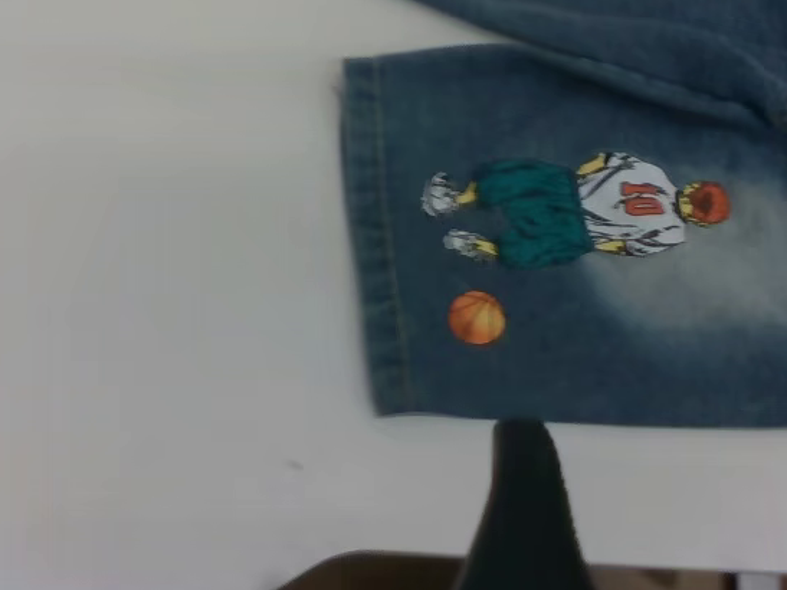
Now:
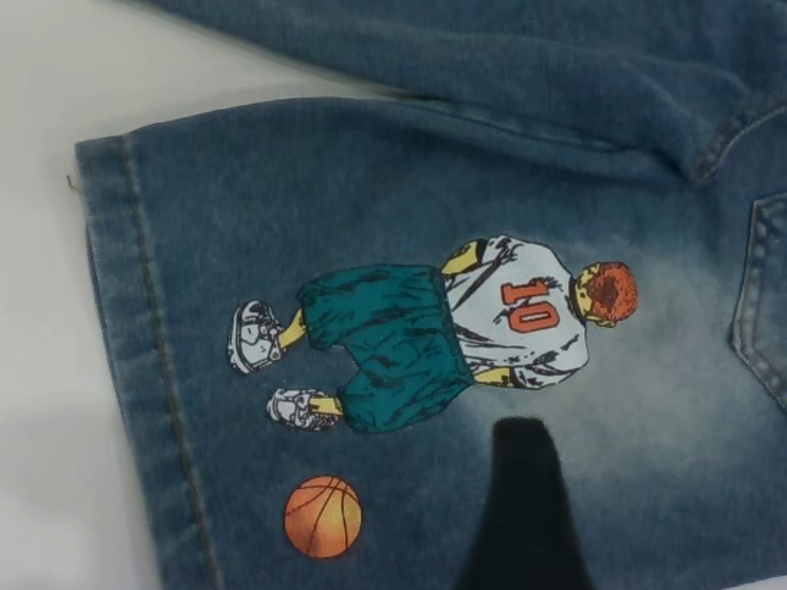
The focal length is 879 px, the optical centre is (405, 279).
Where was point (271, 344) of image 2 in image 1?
[451, 200]
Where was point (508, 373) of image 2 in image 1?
[621, 244]
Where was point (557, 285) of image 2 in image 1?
[665, 193]
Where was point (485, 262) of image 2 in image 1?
[610, 166]
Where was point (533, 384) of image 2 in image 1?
[640, 253]
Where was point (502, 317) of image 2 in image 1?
[620, 204]
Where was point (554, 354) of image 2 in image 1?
[658, 232]
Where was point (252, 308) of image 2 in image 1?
[441, 177]
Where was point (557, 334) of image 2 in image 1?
[662, 220]
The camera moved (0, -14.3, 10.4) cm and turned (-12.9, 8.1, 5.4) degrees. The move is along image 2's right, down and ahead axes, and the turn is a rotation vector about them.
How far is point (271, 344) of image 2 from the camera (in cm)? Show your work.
In image 1: (451, 200)
Lens distortion: small
With the camera's turn undone = (451, 200) rotated by (12.9, -8.1, -5.4) degrees = (308, -6)
Parallax in y = -6 - 344 = -350 px
Pixels from centre = -6 - 279 = -285 px
Depth = (focal length * move down - pixels from centre * move ahead) / parallax = (879 * (-14.3) - (-285) * 10.4) / (-350) = (-12569.7 - (-2964)) / (-350) = -9605.7 / (-350) = 27.4 cm
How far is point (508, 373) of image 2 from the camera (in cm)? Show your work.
In image 1: (621, 244)
Lens distortion: small
With the camera's turn undone = (621, 244) rotated by (12.9, -8.1, -5.4) degrees = (484, 29)
Parallax in y = 29 - 373 = -344 px
Pixels from centre = 29 - 279 = -250 px
Depth = (focal length * move down - pixels from centre * move ahead) / parallax = (879 * (-14.3) - (-250) * 10.4) / (-344) = (-12569.7 - (-2600)) / (-344) = -9969.7 / (-344) = 29.0 cm
